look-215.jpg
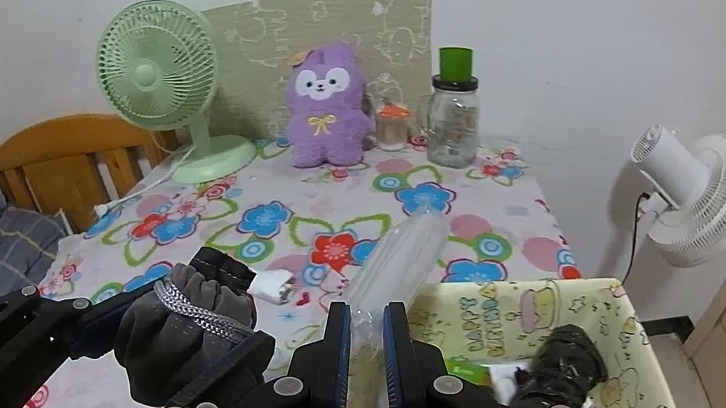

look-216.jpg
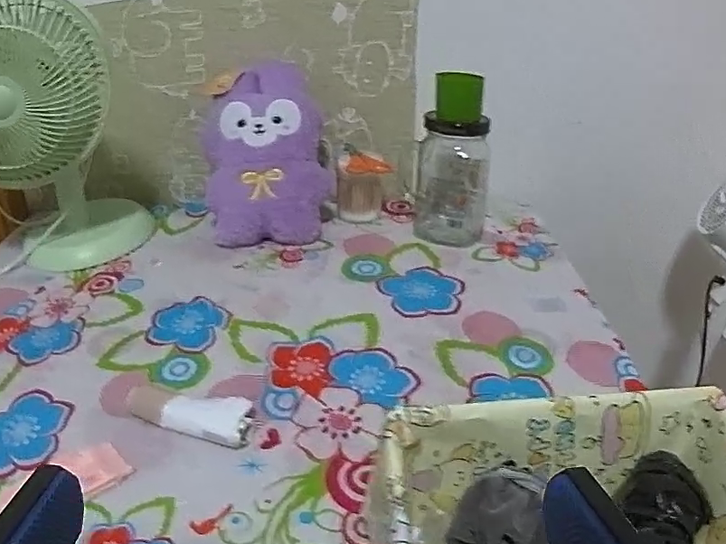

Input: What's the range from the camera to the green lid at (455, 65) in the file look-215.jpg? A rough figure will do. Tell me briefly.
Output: Roughly 0.50 metres.
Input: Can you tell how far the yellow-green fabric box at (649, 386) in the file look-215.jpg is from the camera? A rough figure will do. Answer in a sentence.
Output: I'd say 0.16 metres.
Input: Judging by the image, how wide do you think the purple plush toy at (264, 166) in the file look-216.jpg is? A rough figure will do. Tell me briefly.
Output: Somewhere near 0.13 metres.
